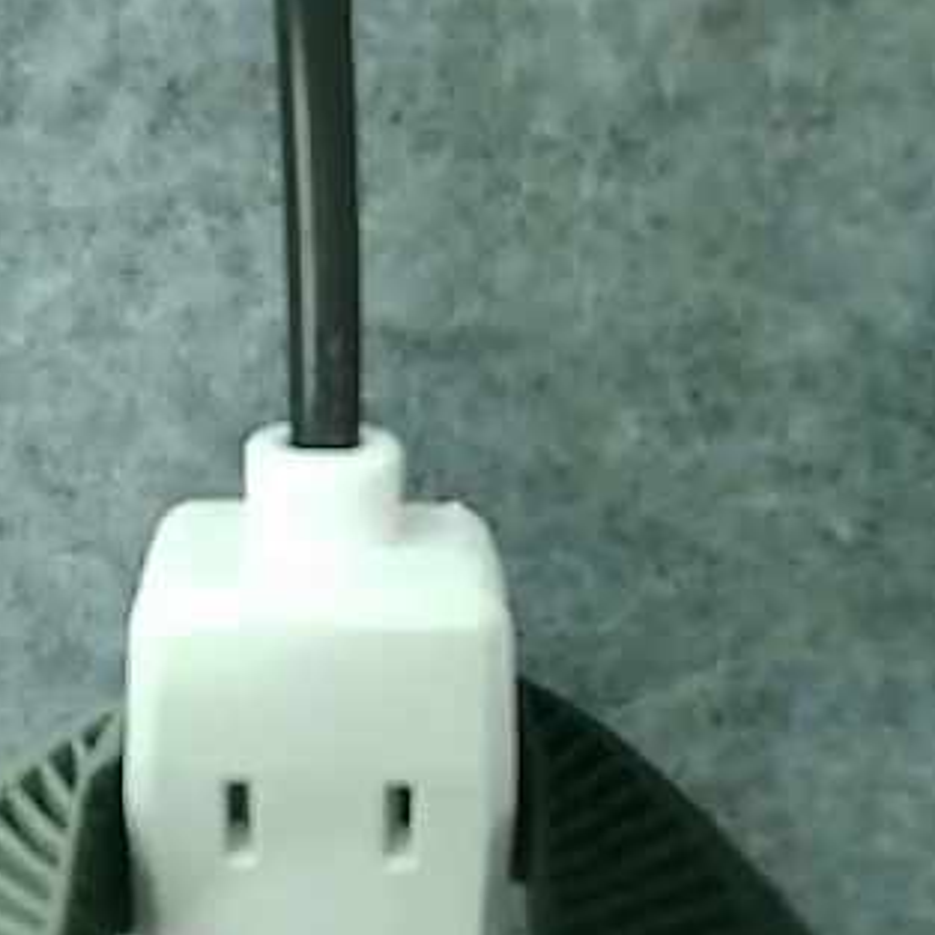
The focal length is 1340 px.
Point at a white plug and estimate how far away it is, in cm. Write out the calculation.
Pixel: (318, 754)
Opposite edges: (126, 769), (515, 769)
Size in pixels = 515 - 126 = 389 px
Physical size ≈ 3.0 cm
Depth = focal length × physical size / size in pixels = 1340 × 3.0 / 389 = 10.3 cm
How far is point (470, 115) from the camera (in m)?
0.14
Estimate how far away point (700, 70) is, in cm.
13.7
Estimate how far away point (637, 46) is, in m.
0.14
